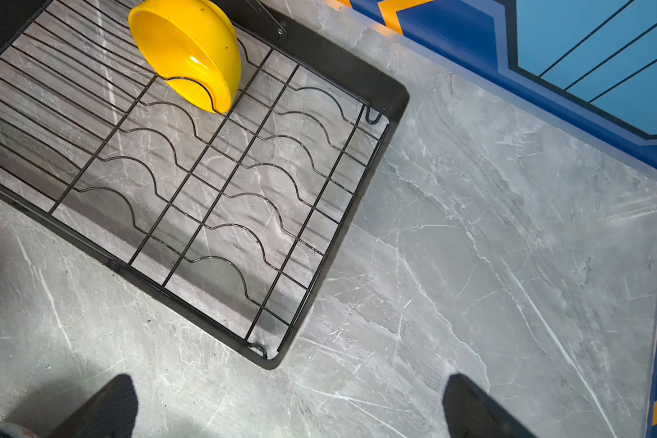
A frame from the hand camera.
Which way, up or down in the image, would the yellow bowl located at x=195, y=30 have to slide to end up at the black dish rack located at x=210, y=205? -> down
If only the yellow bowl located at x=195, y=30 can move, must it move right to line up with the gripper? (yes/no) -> Yes
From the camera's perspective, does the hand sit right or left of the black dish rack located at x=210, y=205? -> right
